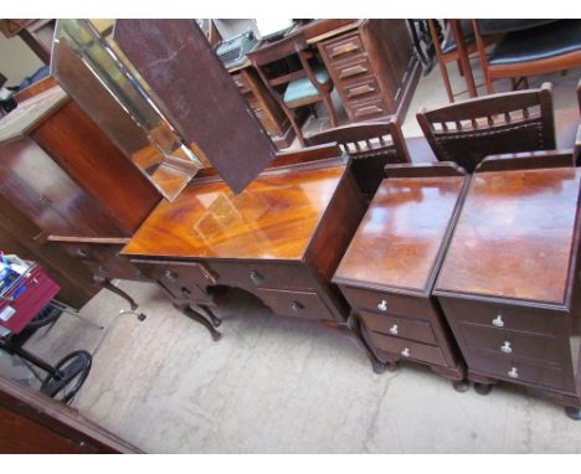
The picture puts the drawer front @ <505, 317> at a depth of 1.5 m.
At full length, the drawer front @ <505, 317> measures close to 0.4 m.
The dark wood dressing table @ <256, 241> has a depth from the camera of 1.9 m.
